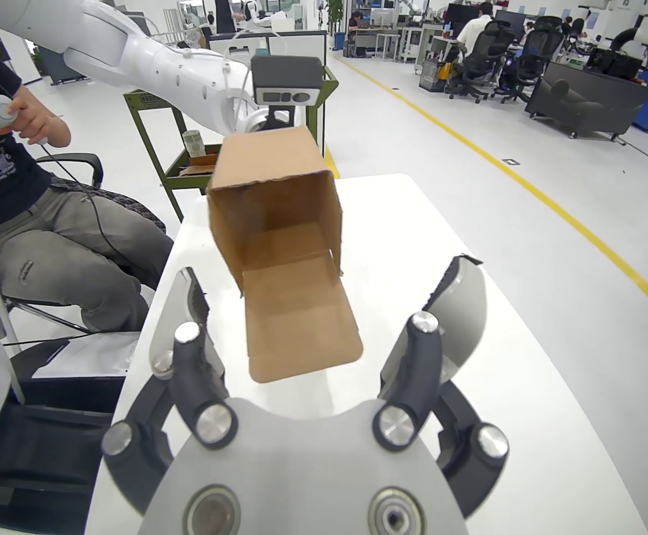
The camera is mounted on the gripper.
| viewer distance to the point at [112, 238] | 0.669 metres |
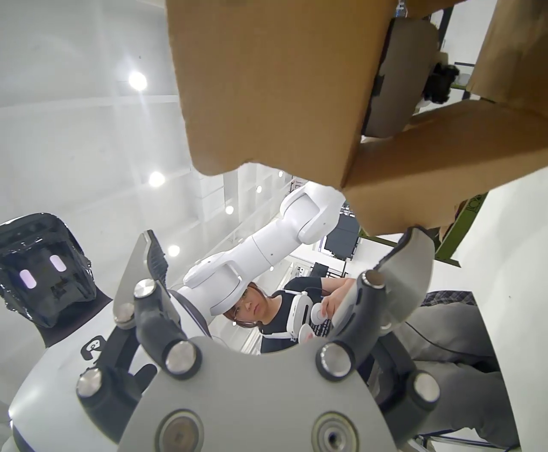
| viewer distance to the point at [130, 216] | 4.209 metres |
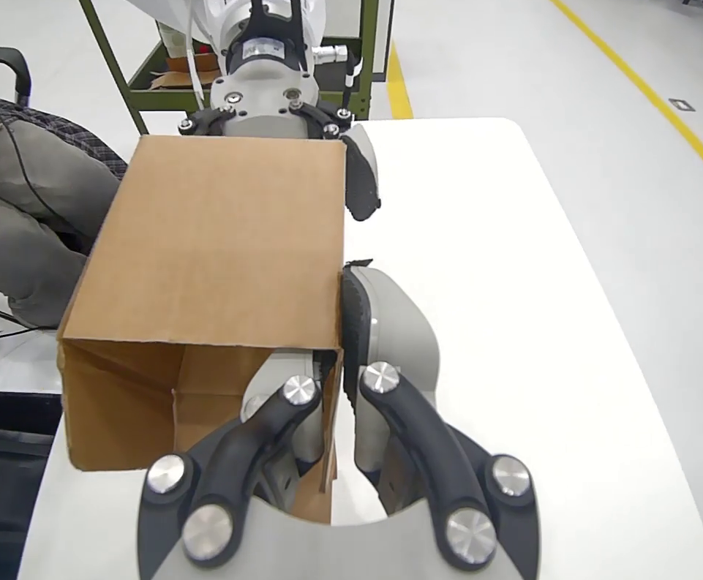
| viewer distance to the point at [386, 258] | 0.436 metres |
